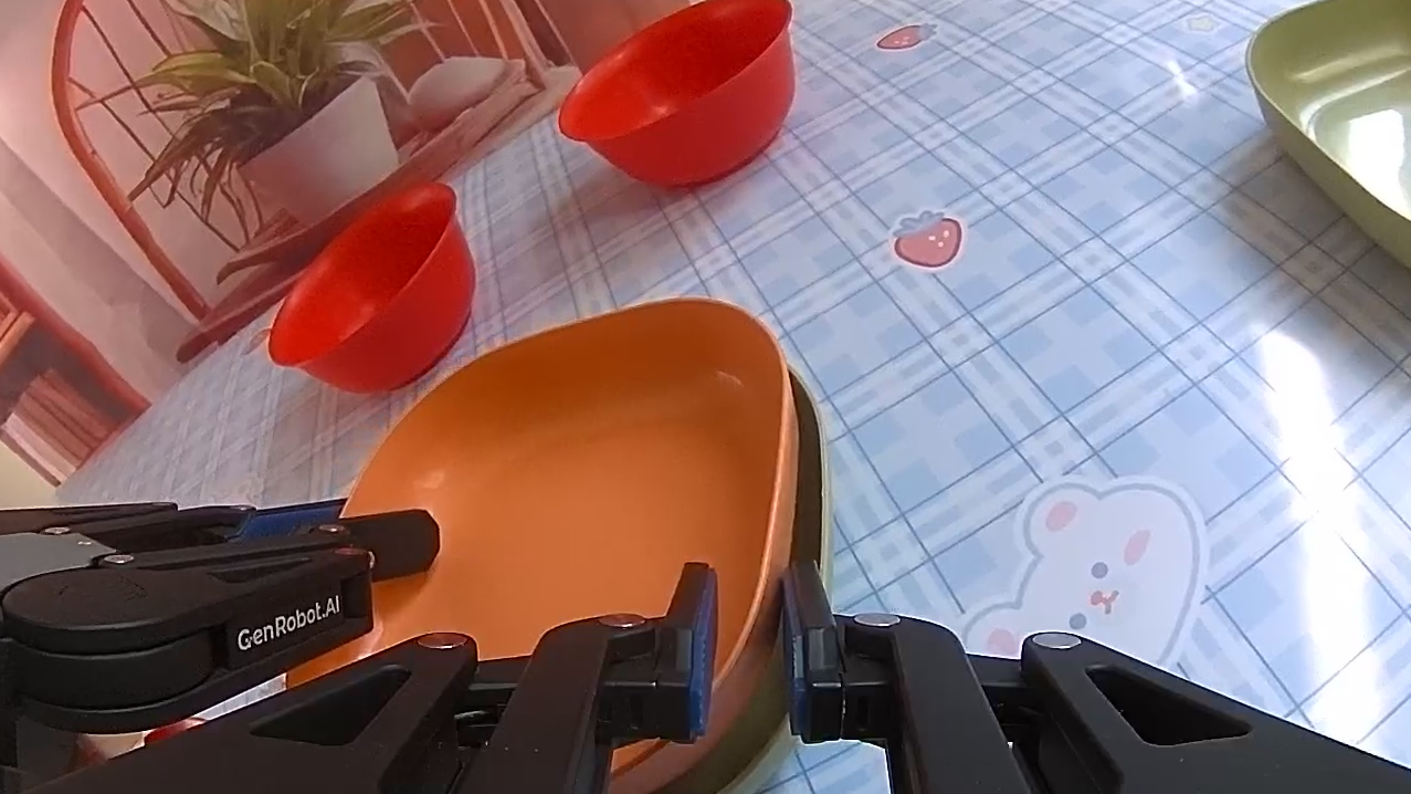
| width of the wide bowl at (704, 62) (metres) | 0.093 |
| sensor-to-wide bowl at (704, 62) distance (metres) | 0.398 |
| range to the orange plate at (606, 452) (metres) | 0.218 |
| distance between the orange plate at (606, 452) and the wide bowl at (704, 62) (metres) | 0.256 |
